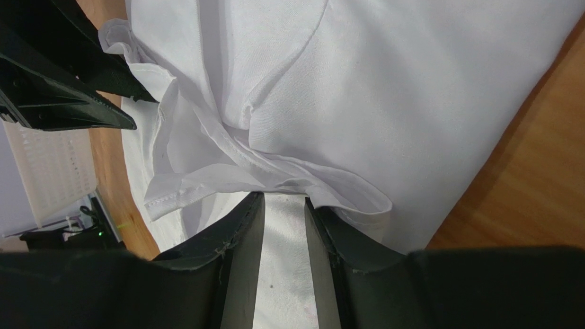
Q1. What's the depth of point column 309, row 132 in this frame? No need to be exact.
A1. 5 in

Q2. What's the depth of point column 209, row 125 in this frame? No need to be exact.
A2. 7 in

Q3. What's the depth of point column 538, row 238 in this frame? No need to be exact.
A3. 4 in

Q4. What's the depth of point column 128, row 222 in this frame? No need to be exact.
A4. 19 in

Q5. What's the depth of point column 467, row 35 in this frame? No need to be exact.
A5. 4 in

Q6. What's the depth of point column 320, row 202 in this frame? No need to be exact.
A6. 5 in

